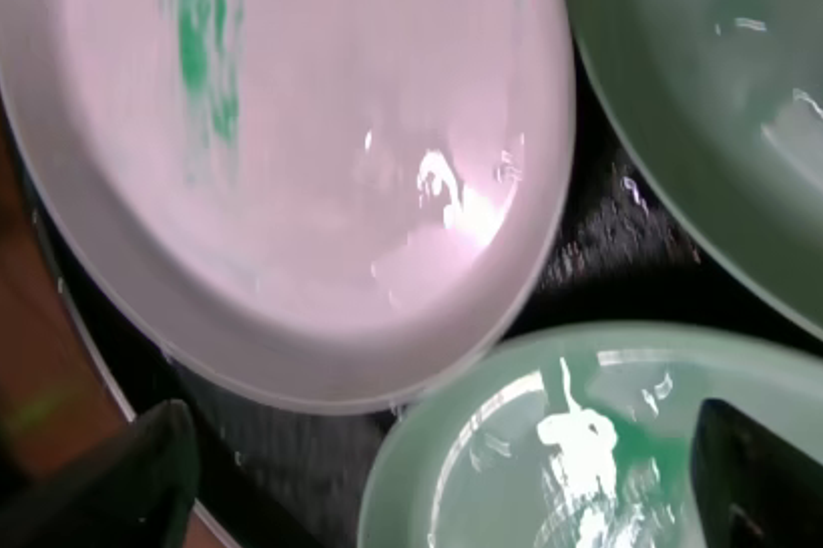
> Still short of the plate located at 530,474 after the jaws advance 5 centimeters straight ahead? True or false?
True
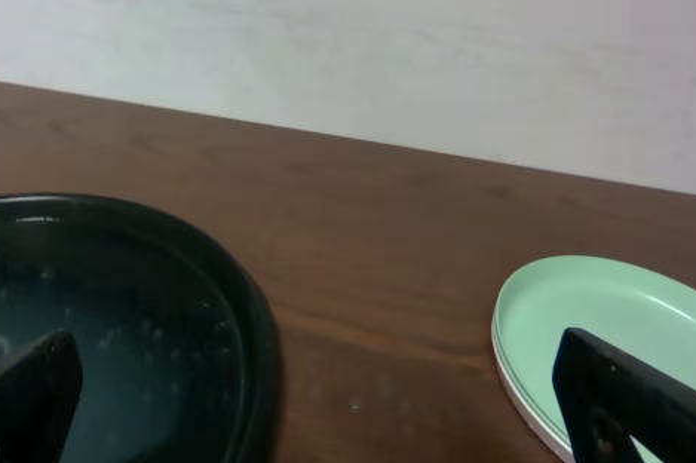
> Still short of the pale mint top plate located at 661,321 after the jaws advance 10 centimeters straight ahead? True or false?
True
